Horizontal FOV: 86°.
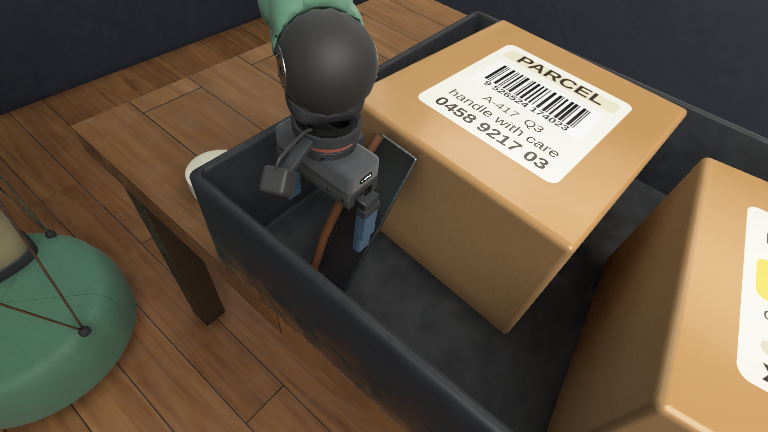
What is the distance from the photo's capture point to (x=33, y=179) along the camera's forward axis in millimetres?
1639

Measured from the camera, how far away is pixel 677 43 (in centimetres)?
161.1

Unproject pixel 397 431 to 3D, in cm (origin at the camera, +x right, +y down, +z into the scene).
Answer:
(1.7, 26.6, 50.9)

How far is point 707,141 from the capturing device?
0.69 meters

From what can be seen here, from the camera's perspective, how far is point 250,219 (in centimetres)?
44.2

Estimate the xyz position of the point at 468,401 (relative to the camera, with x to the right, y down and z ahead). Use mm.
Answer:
(71, 156, 347)

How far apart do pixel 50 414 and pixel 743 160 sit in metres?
1.68

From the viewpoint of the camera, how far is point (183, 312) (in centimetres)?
136.1

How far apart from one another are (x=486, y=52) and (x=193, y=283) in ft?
3.19

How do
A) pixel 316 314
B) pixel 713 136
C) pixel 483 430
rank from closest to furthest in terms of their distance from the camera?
pixel 483 430 < pixel 316 314 < pixel 713 136

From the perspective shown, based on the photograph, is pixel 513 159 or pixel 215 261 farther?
pixel 215 261

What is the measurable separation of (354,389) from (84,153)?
180.7 cm

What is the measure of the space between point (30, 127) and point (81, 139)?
147.4cm

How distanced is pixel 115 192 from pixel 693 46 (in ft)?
7.62

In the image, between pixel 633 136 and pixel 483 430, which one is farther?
pixel 633 136

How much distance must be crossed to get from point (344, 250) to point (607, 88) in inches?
17.78

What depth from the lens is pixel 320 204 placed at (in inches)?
26.91

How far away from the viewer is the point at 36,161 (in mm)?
1699

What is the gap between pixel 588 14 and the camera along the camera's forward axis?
1750 millimetres

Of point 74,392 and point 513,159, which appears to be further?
point 74,392

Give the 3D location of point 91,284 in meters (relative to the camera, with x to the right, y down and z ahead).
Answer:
(-0.821, 0.192, 1.159)

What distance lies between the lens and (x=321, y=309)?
432 millimetres

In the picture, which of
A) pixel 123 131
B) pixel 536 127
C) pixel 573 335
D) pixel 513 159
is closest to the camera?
pixel 513 159
